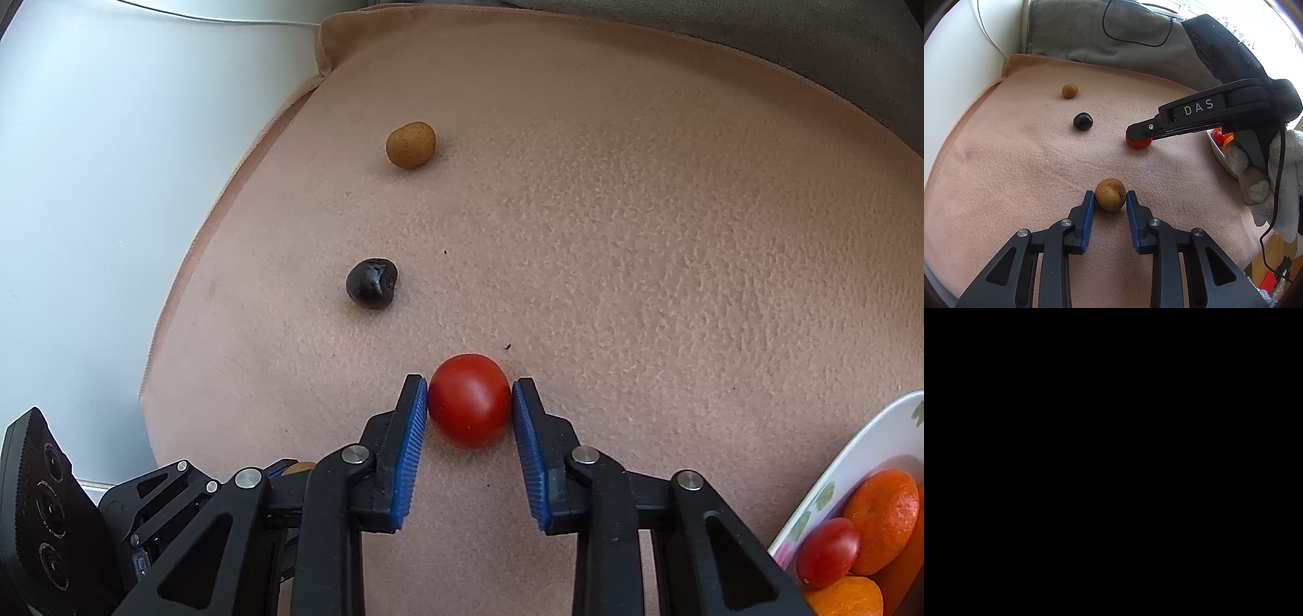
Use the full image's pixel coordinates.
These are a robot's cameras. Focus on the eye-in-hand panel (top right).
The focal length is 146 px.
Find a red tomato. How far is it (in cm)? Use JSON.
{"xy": [1138, 142], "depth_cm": 16.6}
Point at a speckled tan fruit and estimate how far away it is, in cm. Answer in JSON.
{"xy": [1110, 194], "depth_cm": 10.9}
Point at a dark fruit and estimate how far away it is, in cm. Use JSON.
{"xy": [1082, 121], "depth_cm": 17.1}
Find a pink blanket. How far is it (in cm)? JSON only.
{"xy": [1019, 177], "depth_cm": 11.9}
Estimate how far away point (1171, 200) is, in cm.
13.8
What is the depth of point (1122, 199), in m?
0.111
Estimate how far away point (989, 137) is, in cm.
13.6
